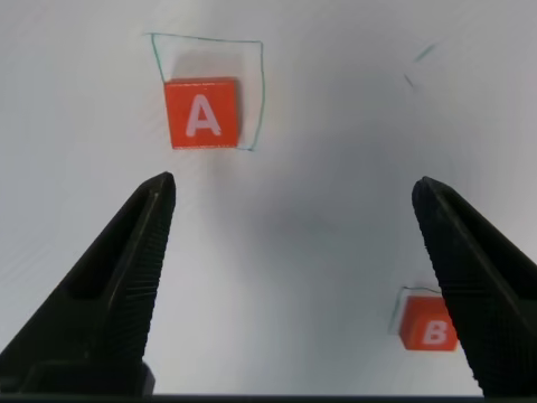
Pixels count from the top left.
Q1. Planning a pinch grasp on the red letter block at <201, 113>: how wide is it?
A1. 3.0 centimetres

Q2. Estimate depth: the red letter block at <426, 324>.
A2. 20.6 centimetres

